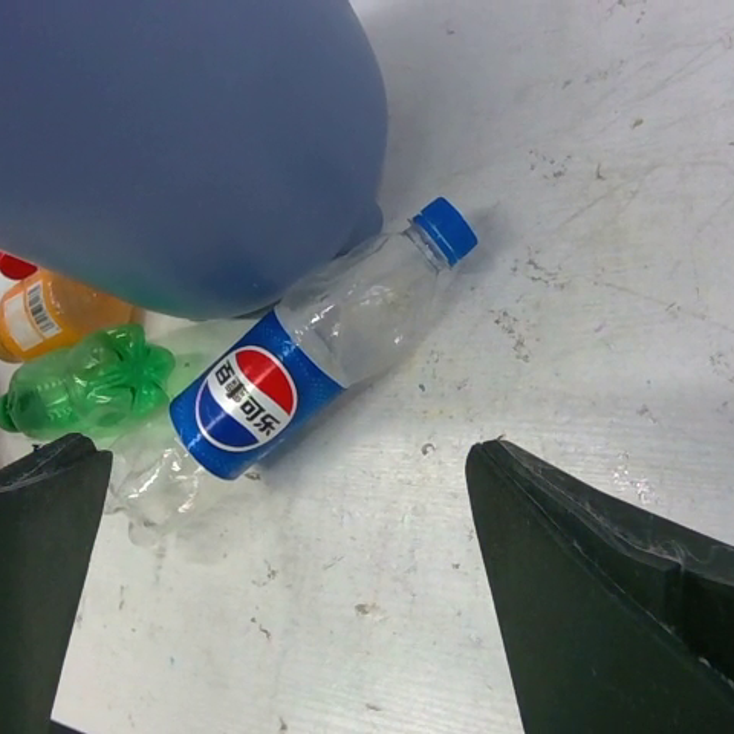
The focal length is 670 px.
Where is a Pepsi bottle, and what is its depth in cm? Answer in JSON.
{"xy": [344, 328], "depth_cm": 32.2}
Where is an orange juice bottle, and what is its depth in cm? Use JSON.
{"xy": [52, 309], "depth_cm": 41.2}
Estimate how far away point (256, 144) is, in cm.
27.3
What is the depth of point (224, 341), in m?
0.413
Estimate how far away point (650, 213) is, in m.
0.299
